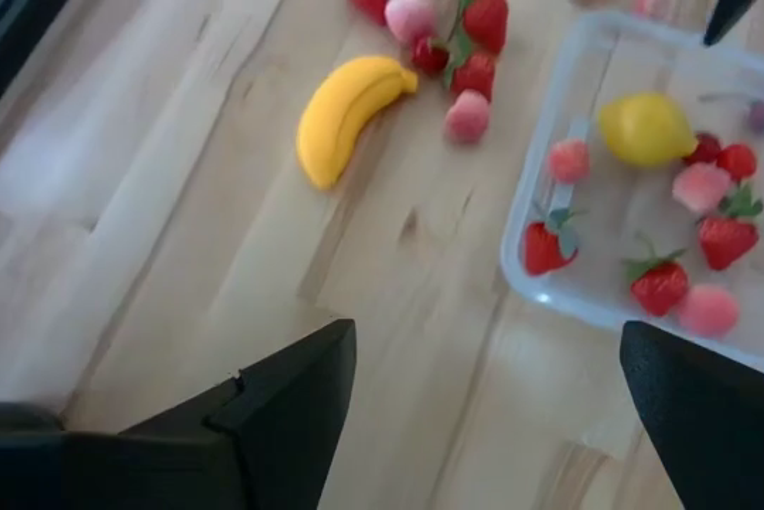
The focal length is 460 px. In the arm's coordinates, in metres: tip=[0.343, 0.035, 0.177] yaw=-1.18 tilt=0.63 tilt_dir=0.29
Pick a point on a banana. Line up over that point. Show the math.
Banana: at (371, 78)
Where the gripper would land: (447, 371)
Offset right in the picture ~ -0.048 m
Offset up in the picture ~ 0.172 m
Picture right, in the arm's axes = (cos(yaw), sin(yaw)) = (cos(-1.18), sin(-1.18)) = (0.381, -0.925)
Picture up, in the arm's axes = (-sin(yaw), cos(yaw)) = (0.925, 0.381)
Move = offset right * picture right + offset up * picture up = -0.048 * (0.381, -0.925) + 0.172 * (0.925, 0.381) = (0.141, 0.110) m
Goal = tip + move = (0.343, 0.035) + (0.141, 0.110) = (0.484, 0.145) m
Distance to move = sqrt(0.141**2 + 0.110**2) = 0.179 m
Lined up already (within 0.02 m)? 0.179 >= 0.02, so no
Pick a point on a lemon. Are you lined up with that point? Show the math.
Lemon: at (645, 128)
Where the gripper would land: (447, 371)
Offset right in the picture ~ 0.116 m
Offset up in the picture ~ 0.136 m
Picture right, in the arm's axes = (cos(yaw), sin(yaw)) = (cos(-1.18), sin(-1.18)) = (0.381, -0.925)
Picture up, in the arm's axes = (-sin(yaw), cos(yaw)) = (0.925, 0.381)
Move = offset right * picture right + offset up * picture up = 0.116 * (0.381, -0.925) + 0.136 * (0.925, 0.381) = (0.170, -0.055) m
Goal = tip + move = (0.343, 0.035) + (0.170, -0.055) = (0.513, -0.020) m
Distance to move = sqrt(0.170**2 + (-0.055)**2) = 0.179 m
Lined up (within 0.02 m)? 0.179 >= 0.02, so no
